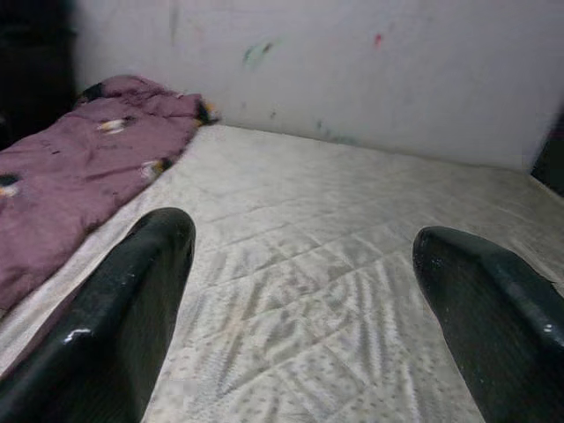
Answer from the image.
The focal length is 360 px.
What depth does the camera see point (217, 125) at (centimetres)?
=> 142.0cm.
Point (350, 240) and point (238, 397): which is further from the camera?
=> Point (350, 240).
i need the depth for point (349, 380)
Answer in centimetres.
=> 51.7cm.
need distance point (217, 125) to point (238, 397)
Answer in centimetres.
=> 113.4cm.
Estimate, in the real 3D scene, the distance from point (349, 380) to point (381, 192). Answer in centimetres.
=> 68.0cm.
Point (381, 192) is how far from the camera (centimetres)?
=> 109.3cm.
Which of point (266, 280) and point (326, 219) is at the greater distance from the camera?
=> Point (326, 219).
